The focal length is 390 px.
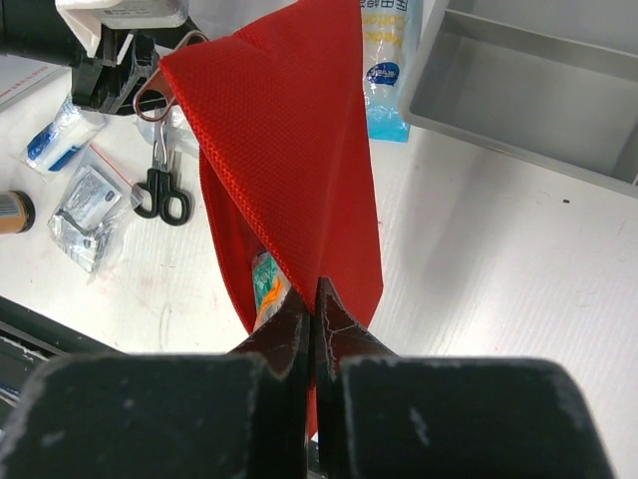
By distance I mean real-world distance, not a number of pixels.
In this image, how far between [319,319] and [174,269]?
0.297 metres

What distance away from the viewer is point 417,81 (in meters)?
0.251

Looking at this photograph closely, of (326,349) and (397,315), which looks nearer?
(326,349)

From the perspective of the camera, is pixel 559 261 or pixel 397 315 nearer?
pixel 559 261

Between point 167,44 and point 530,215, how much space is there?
28.8 centimetres

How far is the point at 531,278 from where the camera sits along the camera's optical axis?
0.279 m

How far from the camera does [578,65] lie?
0.250 meters

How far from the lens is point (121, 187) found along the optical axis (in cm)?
36.8

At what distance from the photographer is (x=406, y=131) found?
0.287m

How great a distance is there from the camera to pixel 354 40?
0.141 m

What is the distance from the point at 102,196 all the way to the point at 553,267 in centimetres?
38.9

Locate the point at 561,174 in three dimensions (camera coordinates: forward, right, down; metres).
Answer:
(0.267, 0.168, -0.046)

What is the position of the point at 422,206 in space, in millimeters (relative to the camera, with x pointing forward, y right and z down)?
(294, 78, -26)

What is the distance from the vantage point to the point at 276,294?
171 millimetres

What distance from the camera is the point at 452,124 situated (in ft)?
0.915

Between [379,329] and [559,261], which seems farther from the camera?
[379,329]

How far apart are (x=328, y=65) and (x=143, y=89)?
0.559ft
